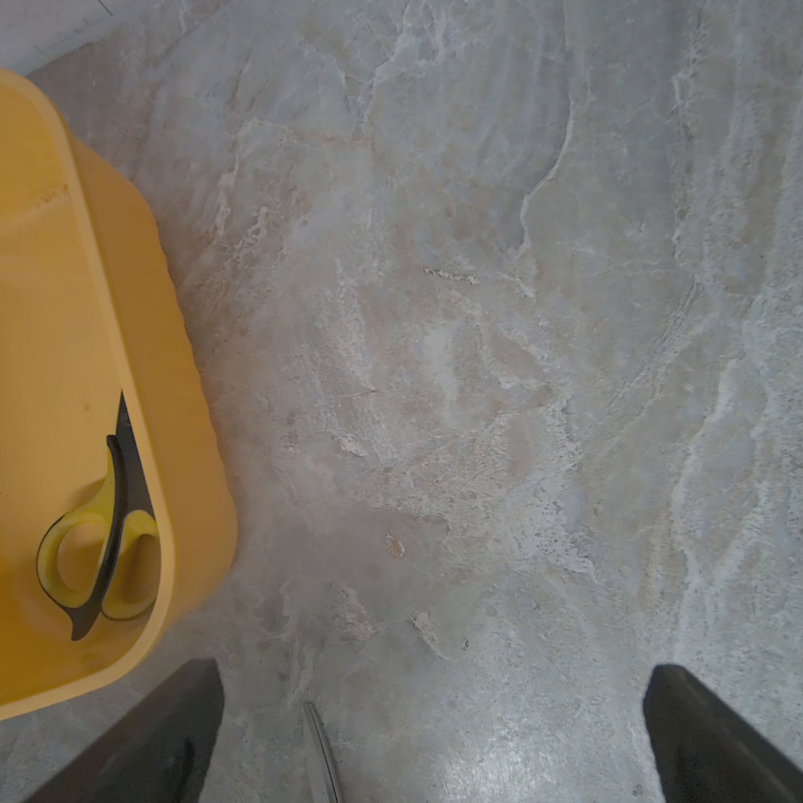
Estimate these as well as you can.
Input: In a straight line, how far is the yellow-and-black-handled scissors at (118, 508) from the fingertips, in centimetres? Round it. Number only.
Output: 21
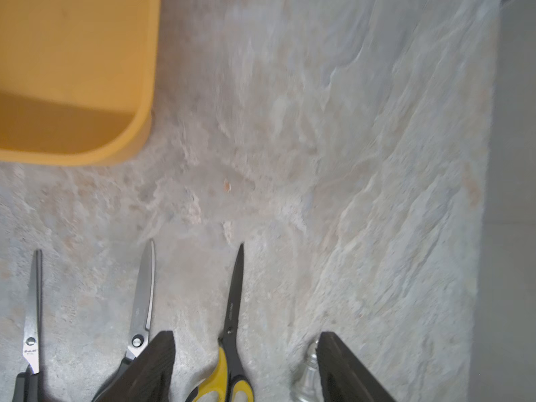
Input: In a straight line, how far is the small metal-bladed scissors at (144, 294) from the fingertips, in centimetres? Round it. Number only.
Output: 15
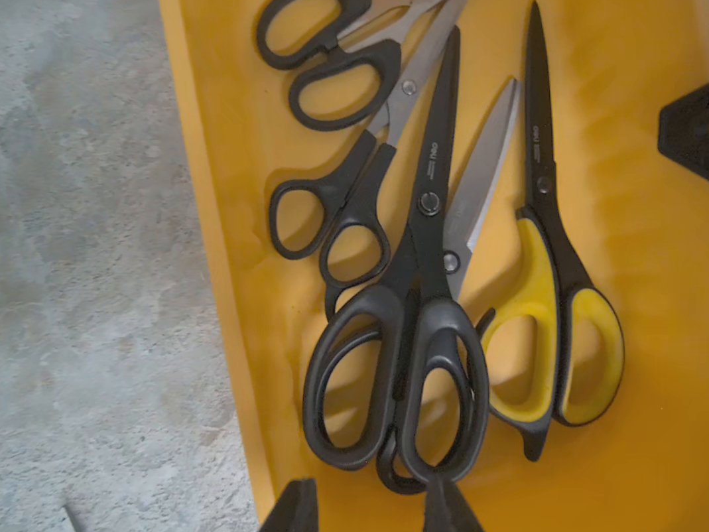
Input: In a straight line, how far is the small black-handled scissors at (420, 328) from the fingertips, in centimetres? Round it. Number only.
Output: 7
